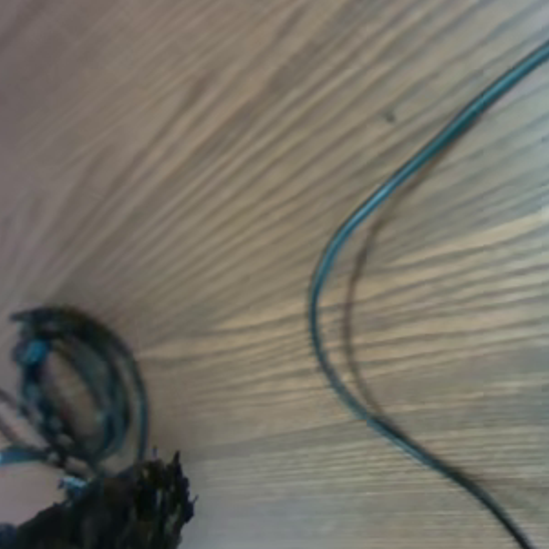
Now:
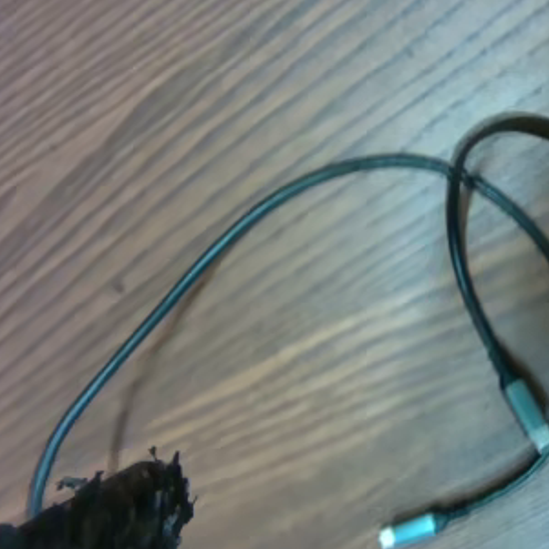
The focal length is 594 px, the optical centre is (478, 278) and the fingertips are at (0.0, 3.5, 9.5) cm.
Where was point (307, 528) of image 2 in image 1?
[533, 396]
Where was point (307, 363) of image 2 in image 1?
out of view
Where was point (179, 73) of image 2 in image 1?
out of view
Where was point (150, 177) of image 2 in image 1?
out of view
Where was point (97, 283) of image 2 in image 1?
[370, 110]
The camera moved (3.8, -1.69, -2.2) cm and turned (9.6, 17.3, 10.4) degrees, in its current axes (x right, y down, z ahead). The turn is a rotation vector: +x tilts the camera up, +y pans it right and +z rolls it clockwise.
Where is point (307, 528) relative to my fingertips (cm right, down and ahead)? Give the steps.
In image 1: (533, 396)
Lens distortion: small
Corrected for the turn = (533, 396) rotated by (-9.6, -17.3, -10.4) degrees = (382, 511)
Shift in x = 382 - 307 = 75 px
Pixels from centre = 382 - 478 = -96 px
Depth = (focal length * move right - pixels from centre * move ahead) / shift = (594 * 3.8 - (-96) * (-2.2)) / 75 = (2257.2 - 211.2) / 75 = 2046 / 75 = 27.3 cm
Right of the camera = (x - centre x) * depth / focal length = (307 - 478) * 27.3 / 594 = -7.9 cm
Down from the camera = (y - centre y) * depth / focal length = (528 - 278) * 27.3 / 594 = 11.5 cm
From the fingertips = (right, down, depth) - fingertips = (-7.9, 11.5, 27.3) - (0.0, 3.5, 9.5) = (-7.9, 8.0, 17.8) cm
Is that point where the fingertips would close? no
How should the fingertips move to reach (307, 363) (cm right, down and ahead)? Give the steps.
In image 1: out of view, so can't triangulate
Estimated depth: about 25.4 cm
Right of the camera = (x - centre x) * depth / focal length = (307 - 478) * 25.4 / 594 = -7.3 cm
Down from the camera = (y - centre y) * depth / focal length = (363 - 278) * 25.4 / 594 = 3.6 cm
From the fingertips = (right, down, depth) - fingertips = (-7.3, 3.6, 25.4) - (0.0, 3.5, 9.5) = (-7.3, 0.1, 15.9) cm
Is that point where the fingertips would close? no
